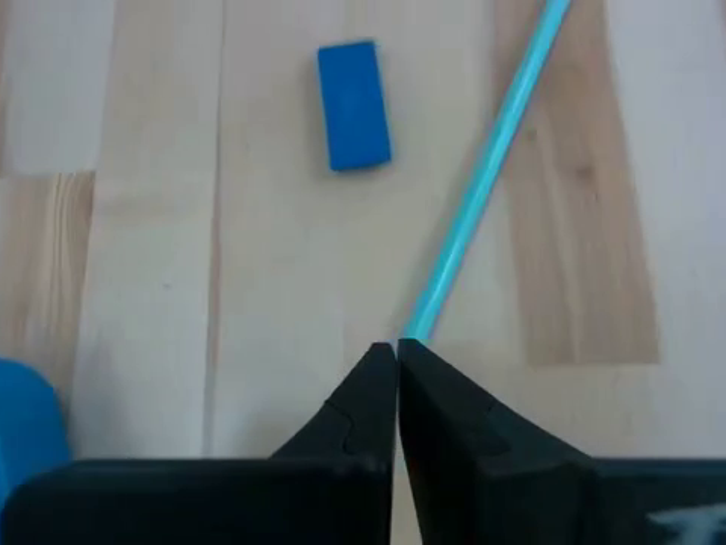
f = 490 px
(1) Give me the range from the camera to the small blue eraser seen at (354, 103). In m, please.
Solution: The distance from the camera to the small blue eraser seen at (354, 103) is 0.161 m.
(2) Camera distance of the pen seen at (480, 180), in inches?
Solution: Seen from the camera, the pen seen at (480, 180) lies at a depth of 6.0 in.
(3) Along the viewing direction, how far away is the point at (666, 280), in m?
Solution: Seen from the camera, the point at (666, 280) lies at a depth of 0.142 m.
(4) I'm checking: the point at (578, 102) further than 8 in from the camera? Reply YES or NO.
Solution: NO.
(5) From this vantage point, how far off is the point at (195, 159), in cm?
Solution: The point at (195, 159) appears at a camera distance of 16.6 cm.
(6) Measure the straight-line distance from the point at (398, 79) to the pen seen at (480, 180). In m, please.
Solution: The real-world distance between the point at (398, 79) and the pen seen at (480, 180) is approximately 0.046 m.
